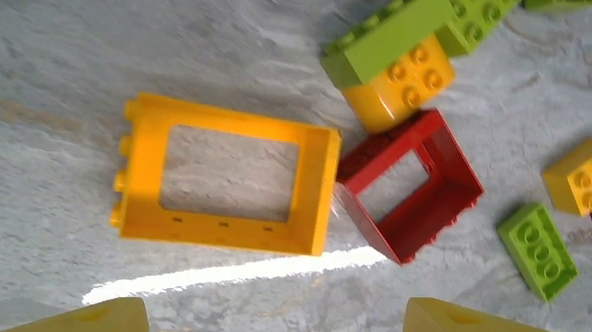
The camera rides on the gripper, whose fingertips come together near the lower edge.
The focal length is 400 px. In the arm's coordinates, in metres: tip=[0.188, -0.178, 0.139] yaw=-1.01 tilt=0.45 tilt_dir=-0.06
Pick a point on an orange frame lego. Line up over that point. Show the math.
Orange frame lego: pixel (229, 175)
Where the gripper would land: (213, 219)
Offset right in the picture ≈ 0.010 m
Offset up in the picture ≈ 0.022 m
Picture right, in the arm's axes = (cos(yaw), sin(yaw)) = (cos(-1.01), sin(-1.01)) = (0.532, -0.847)
Picture up, in the arm's axes = (-sin(yaw), cos(yaw)) = (0.847, 0.532)
Move = offset right * picture right + offset up * picture up = 0.010 * (0.532, -0.847) + 0.022 * (0.847, 0.532) = (0.024, 0.003) m
New position = tip + move = (0.188, -0.178) + (0.024, 0.003) = (0.212, -0.175) m
Length of the move = sqrt(0.024^2 + 0.003^2) = 0.024 m
Lined up to begin with (within 0.02 m)? 0.024 >= 0.02, so no
